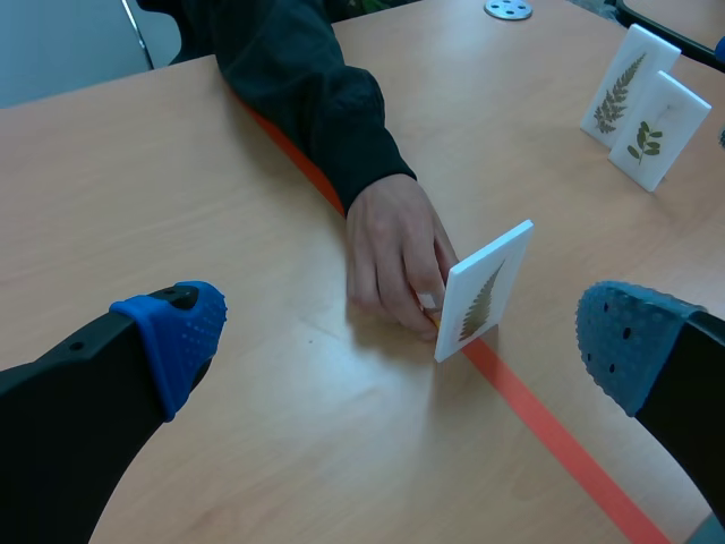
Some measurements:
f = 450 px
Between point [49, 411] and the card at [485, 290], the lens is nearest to point [49, 411].
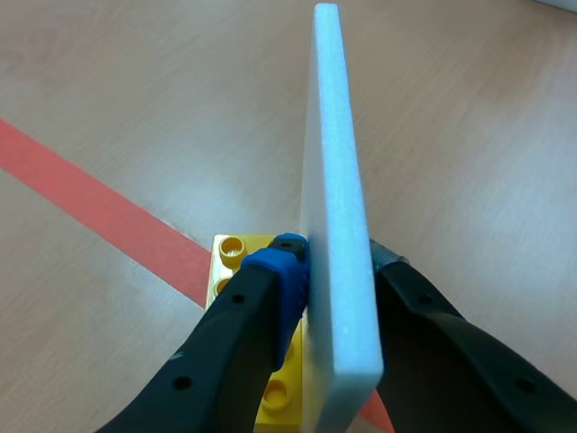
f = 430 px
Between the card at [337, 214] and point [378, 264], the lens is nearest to the card at [337, 214].
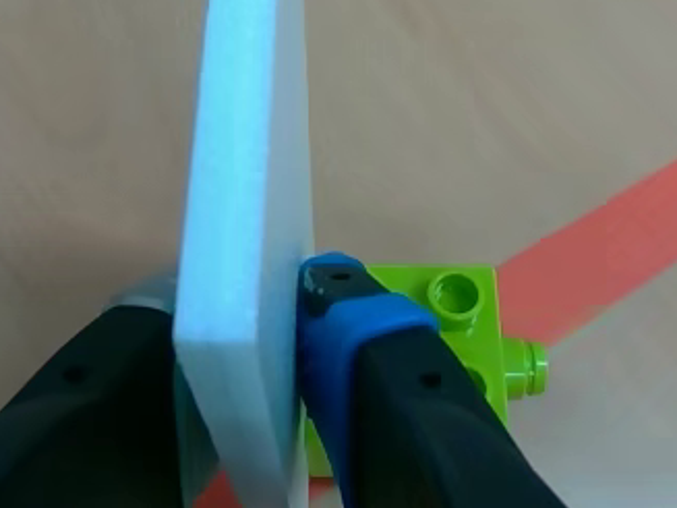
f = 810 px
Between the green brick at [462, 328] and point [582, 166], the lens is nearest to the green brick at [462, 328].
